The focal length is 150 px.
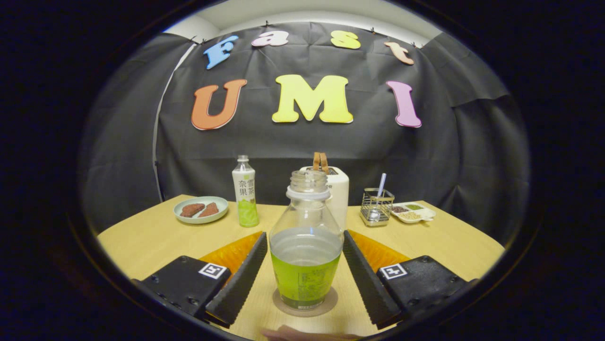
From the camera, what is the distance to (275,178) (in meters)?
0.60

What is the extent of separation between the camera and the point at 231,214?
45.1 cm

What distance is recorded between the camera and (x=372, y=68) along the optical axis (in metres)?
0.55

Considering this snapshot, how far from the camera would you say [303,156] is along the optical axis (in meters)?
0.59

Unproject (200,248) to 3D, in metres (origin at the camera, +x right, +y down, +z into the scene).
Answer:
(-0.244, 0.196, 0.240)

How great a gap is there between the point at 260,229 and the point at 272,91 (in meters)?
0.62

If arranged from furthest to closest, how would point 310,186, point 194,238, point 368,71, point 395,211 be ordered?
point 368,71, point 395,211, point 194,238, point 310,186

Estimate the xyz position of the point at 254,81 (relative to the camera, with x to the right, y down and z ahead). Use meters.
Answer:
(-0.245, -0.497, 0.561)

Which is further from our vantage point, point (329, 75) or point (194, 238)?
point (329, 75)

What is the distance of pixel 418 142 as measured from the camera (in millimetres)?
571

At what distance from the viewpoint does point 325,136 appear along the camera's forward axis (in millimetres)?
586

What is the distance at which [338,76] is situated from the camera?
0.56 metres

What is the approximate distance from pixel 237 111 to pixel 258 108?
3.83 inches

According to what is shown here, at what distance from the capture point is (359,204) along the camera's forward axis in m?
0.61

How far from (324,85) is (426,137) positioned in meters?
0.57

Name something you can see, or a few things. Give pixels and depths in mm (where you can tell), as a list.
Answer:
- round brown coaster (326, 308)
- white divided dish (413, 213): 388 mm
- uncapped clear bottle (306, 246)
- pale green plate (201, 210): 427 mm
- white cup-like container (340, 192): 322 mm
- wire holder (376, 207)

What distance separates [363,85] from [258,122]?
0.52m

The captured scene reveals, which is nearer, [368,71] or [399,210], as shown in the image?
[399,210]
